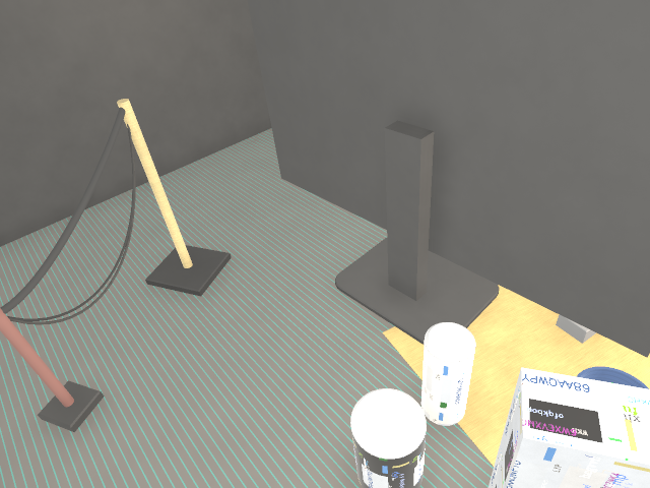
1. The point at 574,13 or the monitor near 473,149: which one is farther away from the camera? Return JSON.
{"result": "monitor near 473,149"}
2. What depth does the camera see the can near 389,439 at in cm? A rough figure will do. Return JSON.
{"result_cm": 43}
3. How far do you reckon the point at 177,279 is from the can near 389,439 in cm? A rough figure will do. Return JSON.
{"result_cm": 49}
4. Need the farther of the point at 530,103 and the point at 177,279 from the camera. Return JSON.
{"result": "point at 177,279"}
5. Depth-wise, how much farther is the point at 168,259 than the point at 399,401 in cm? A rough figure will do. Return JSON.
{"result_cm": 37}
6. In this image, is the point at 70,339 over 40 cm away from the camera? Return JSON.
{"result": true}
